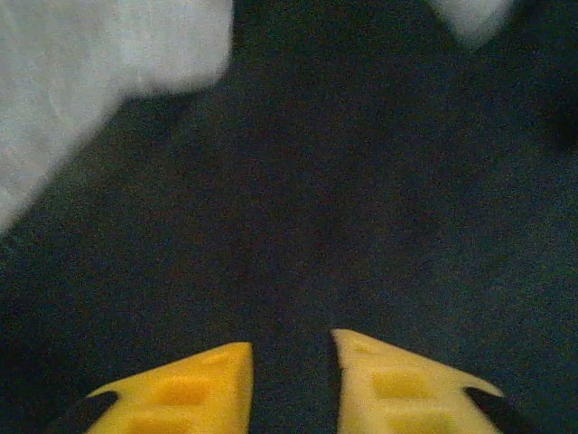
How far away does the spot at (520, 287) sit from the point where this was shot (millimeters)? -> about 187 mm
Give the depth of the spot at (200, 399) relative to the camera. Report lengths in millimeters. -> about 64 mm
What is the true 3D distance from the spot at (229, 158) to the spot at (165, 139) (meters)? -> about 0.026 m
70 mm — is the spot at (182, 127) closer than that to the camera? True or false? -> false
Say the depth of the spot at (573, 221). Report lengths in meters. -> about 0.182 m
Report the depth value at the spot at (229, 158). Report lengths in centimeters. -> about 14.4 cm
